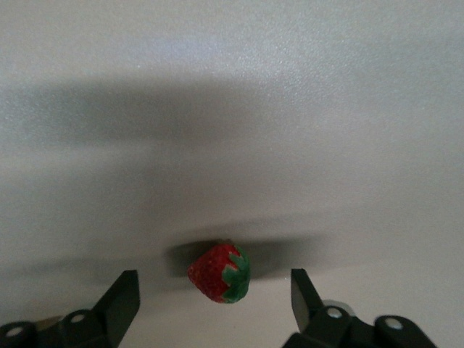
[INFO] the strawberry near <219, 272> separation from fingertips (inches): 0.7
